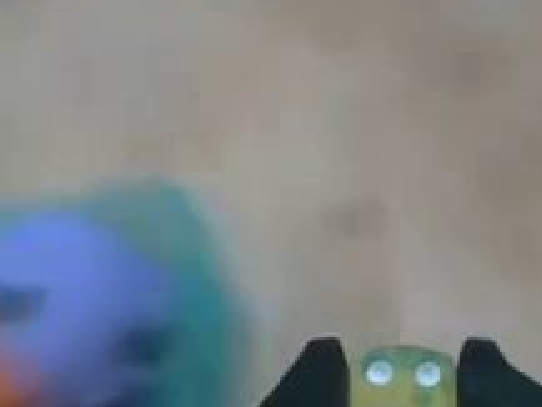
Tell me the distance from the viewpoint to point (363, 265). A rough figure will do. Tell me briefly. Answer: Around 32 cm.
Guess how far point (533, 253) is from the lens. A rough figure will do. Answer in a sentence. Answer: It's roughly 30 cm from the lens.
What depth does the camera see point (3, 146) at? A rough figure will do. Tell me briefly. Answer: Depth: 44 cm.
Can you tell how far point (16, 51) is from the camera? A rough figure will do. Tell me briefly. Answer: Maybe 48 cm.
How much distance separates the camera from point (435, 250)? A rough figure will do. Tell me briefly. Answer: About 31 cm.
